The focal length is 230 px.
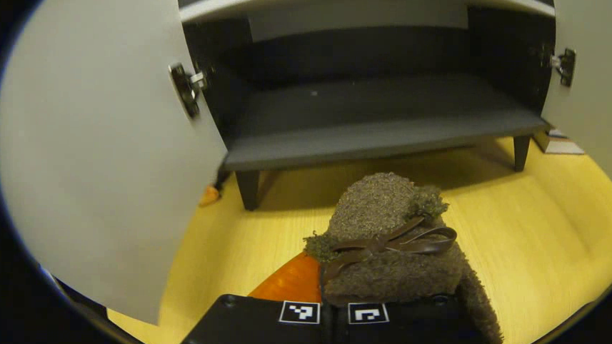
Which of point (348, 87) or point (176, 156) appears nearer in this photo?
point (176, 156)

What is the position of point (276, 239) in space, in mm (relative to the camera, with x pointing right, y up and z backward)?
(-42, -105, -299)

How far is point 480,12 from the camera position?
22.8 centimetres

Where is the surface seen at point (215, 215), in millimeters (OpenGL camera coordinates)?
(-152, -84, -354)

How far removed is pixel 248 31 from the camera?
0.36 metres

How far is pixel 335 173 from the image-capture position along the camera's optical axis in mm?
373

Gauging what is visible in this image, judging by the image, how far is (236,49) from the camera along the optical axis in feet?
1.05

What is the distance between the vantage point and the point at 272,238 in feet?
0.99

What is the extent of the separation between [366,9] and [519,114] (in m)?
0.35

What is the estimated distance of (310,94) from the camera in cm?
35.6

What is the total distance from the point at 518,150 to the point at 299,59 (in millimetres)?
454

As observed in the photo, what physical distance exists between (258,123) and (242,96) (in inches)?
3.96

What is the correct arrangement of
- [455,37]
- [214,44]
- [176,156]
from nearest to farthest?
[176,156] < [214,44] < [455,37]

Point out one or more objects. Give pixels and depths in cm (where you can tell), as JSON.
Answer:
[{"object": "open shoe cabinet", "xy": [379, 120], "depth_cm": 25.6}, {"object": "brown bow", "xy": [387, 240]}]

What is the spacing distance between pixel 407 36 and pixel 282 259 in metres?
0.50

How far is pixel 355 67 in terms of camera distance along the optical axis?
0.41 meters

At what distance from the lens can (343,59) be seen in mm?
401

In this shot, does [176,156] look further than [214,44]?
No
